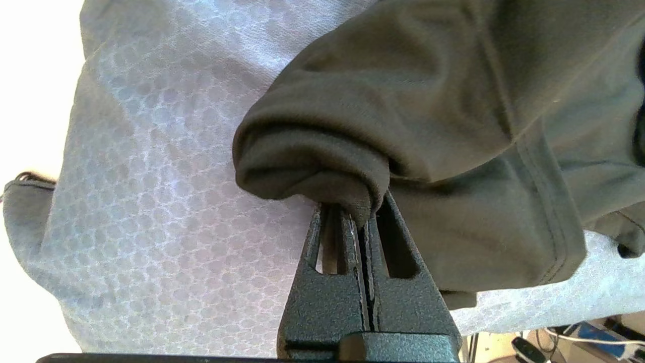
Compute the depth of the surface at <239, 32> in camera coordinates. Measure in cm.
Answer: 12.4
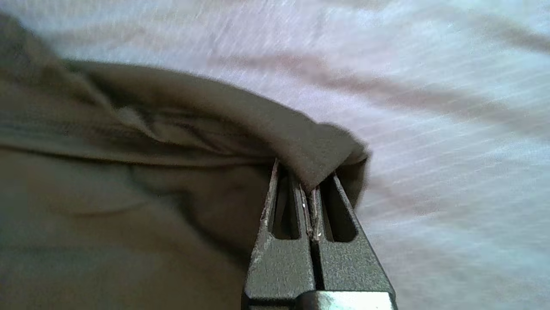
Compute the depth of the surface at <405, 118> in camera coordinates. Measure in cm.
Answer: 17.1
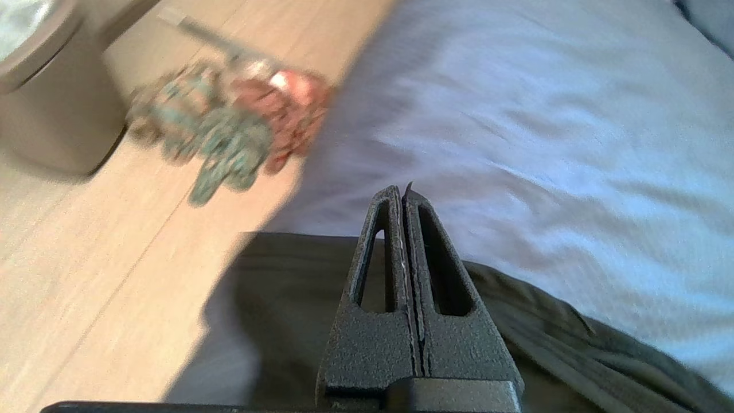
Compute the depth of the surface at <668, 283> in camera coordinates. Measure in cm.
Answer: 27.2
